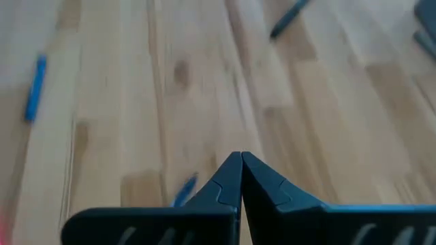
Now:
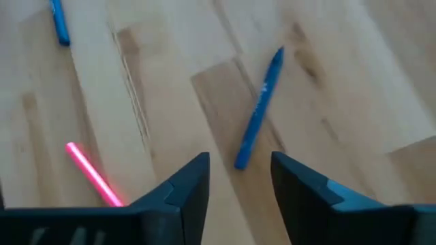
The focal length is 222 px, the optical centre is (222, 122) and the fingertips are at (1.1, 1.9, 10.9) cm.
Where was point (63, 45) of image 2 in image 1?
[27, 121]
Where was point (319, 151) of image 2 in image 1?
out of view
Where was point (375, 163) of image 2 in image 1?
out of view
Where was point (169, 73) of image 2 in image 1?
[105, 168]
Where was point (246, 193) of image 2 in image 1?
out of view
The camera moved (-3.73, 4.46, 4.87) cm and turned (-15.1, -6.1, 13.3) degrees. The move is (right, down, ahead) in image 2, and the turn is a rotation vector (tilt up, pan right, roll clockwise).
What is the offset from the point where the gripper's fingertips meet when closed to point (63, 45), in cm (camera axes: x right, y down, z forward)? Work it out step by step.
Same point in image 1: (27, 121)
Lens distortion: small
Without the rotation = (27, 121) rotated by (15.1, 6.1, -13.3) degrees = (62, 104)
Disparity in y = 104 − 45 = 59 px
Pixels from centre = 104 − 122 = -18 px
Depth = (focal length × move down − pixels from centre × move ahead) ÷ disparity = (222 × 4.46 − (-18) × 4.87) ÷ 59 = (990.12 − (-87.66)) ÷ 59 = 1077.78 ÷ 59 = 18.3 cm
Right of the camera ≈ -13.3 cm
Down from the camera ≈ -6.4 cm
From the fingertips = (right, down, depth) − fingertips = (-13.3, -6.4, 18.3) − (1.1, 1.9, 10.9) = (-14.4, -8.3, 7.4) cm
Between the fingers? no
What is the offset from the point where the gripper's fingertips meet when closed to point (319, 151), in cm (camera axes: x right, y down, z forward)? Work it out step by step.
Same point in image 1: out of view, so can't triangulate
Depth by eye ≈ 13.9 cm
Right of the camera = (x − centre x) × depth ÷ focal length = (319 − 222) × 13.9 ÷ 222 = 6.1 cm
Down from the camera = (y − centre y) × depth ÷ focal length = (151 − 122) × 13.9 ÷ 222 = 1.8 cm
From the fingertips = (right, down, depth) − fingertips = (6.1, 1.8, 13.9) − (1.1, 1.9, 10.9) = (5.0, -0.1, 3.0) cm
Between the fingers? no
